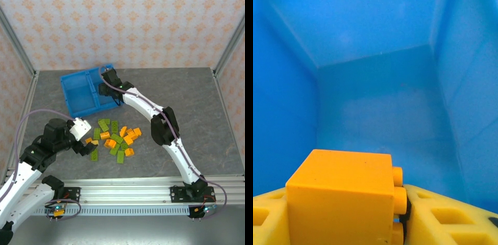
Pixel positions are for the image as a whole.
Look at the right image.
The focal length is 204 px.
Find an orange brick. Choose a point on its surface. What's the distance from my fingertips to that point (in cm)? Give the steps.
Where the fingertips would meet: pixel (351, 194), depth ≈ 9.3 cm
Orange brick: pixel (340, 195), depth ≈ 6.7 cm
Forward = object depth − fingertip depth = 6.7 − 9.3 = -2.6 cm
Right of the fingertips ≈ -0.4 cm
Down from the fingertips ≈ -1.0 cm
Total distance = √(forward² + right² + down²) = √((-2.6)² + (-0.4)² + (-1.0)²) = 2.8 cm
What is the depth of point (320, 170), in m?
0.078
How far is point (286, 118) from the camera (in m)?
0.154
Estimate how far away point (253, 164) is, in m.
0.112
